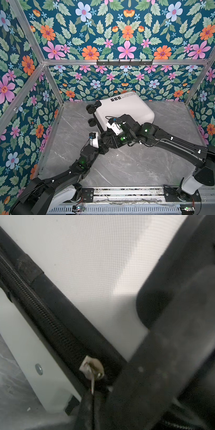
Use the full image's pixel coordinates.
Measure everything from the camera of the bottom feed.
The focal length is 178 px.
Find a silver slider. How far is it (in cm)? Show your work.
Position in the image: (92, 370)
Endpoints: (79, 367), (100, 379)
Size in the image = sqrt((100 - 79)**2 + (379 - 367)**2) = 24 px
Physical size ~ 1.4 cm
Depth = focal length * physical size / size in the image = 178 * 1.4 / 24 = 10.4 cm
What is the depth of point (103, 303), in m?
0.102
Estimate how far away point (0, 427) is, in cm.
17.9
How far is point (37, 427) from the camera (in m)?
0.189
